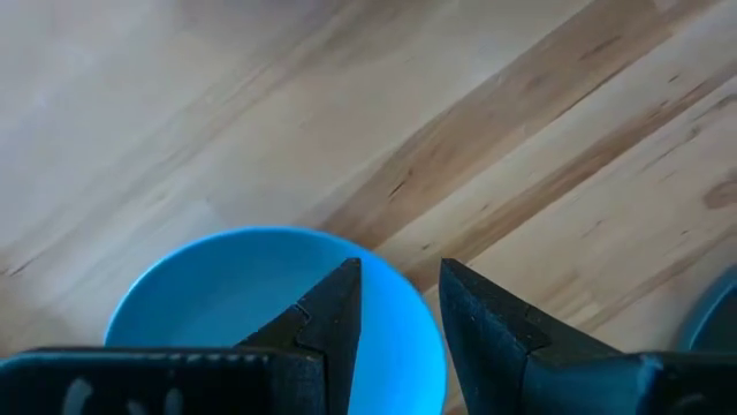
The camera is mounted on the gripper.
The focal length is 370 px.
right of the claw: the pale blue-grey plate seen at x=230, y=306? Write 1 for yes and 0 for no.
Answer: 0
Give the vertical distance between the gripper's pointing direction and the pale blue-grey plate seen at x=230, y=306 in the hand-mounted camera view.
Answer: Approximately 3.0 inches down.
